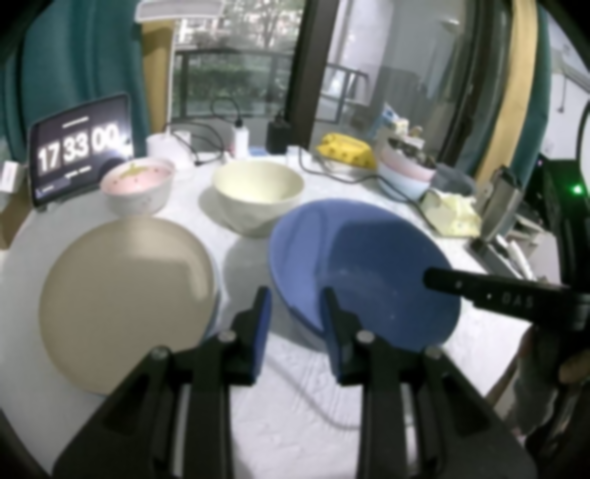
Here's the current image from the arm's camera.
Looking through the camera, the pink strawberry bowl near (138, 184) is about 306 mm away.
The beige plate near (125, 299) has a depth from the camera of 175 mm.
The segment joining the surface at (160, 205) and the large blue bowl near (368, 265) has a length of 285 mm.
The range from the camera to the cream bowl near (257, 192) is 337 mm.
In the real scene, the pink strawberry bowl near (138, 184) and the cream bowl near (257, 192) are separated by 208 mm, point to point.
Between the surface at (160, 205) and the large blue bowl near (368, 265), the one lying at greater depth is the surface at (160, 205).
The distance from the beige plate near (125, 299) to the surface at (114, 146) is 315 mm.
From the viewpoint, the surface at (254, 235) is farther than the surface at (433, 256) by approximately 94 mm.
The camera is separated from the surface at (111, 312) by 160 mm.
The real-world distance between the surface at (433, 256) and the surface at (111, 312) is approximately 319 mm.
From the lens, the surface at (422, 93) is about 666 mm away.
